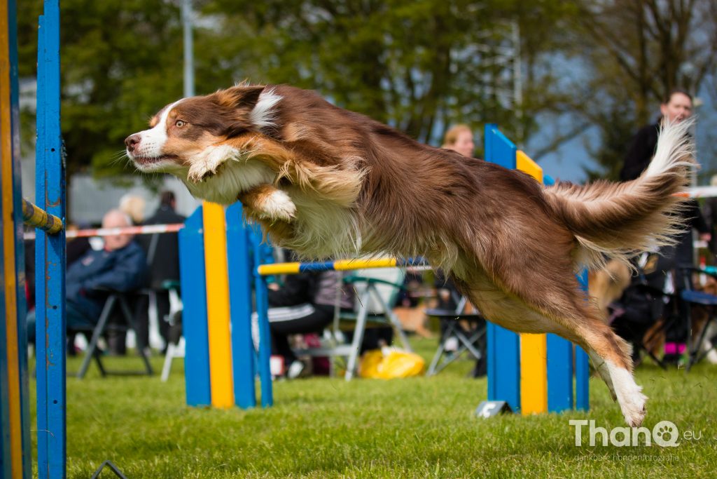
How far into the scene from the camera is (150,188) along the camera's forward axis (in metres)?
25.2

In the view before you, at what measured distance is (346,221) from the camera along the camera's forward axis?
13.0 ft

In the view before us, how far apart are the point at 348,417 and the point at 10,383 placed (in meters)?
3.37

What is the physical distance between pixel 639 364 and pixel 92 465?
5.38 metres

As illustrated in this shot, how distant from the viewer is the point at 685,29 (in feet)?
60.6

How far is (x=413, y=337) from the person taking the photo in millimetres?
15414

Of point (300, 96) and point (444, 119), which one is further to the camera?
point (444, 119)

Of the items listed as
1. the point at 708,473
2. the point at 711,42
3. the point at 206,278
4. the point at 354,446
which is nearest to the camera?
the point at 708,473

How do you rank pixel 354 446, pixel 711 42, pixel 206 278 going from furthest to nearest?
pixel 711 42 > pixel 206 278 > pixel 354 446

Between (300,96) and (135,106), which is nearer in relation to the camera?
(300,96)

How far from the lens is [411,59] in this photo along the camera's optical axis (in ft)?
60.5

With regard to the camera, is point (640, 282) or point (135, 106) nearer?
point (640, 282)

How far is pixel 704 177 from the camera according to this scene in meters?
14.6

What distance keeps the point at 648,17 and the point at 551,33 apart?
3810 millimetres

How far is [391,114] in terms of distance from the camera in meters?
18.8

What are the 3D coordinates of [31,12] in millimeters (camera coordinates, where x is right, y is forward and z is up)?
(-8558, 21500, 5931)

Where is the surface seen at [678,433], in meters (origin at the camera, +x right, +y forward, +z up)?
(1.71, 4.39, -1.03)

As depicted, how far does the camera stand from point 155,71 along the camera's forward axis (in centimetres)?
2284

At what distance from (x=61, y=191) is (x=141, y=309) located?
7.84 meters

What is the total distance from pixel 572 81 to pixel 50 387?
22.3m

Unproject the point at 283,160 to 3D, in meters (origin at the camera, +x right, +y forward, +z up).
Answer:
(-0.35, 3.81, 0.37)

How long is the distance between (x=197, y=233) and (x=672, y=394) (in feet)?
12.1

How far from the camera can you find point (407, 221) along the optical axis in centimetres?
393
